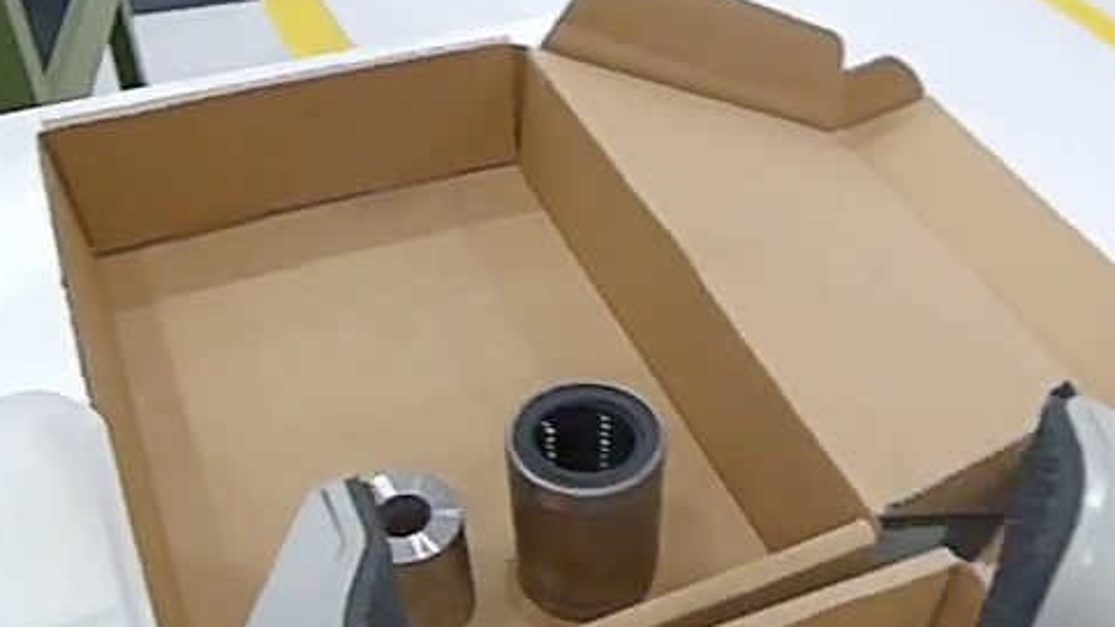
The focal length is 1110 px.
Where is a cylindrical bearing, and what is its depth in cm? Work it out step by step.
Location: (584, 445)
Edges: (512, 500), (660, 500)
Span in pixels = 660 − 512 = 148 px
Real span ≈ 4.7 cm
Distance = focal length × real span ÷ span in pixels = 1110 × 4.7 ÷ 148 = 35.2 cm
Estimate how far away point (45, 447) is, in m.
0.32
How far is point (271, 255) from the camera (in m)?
0.51
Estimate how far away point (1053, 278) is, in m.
0.57
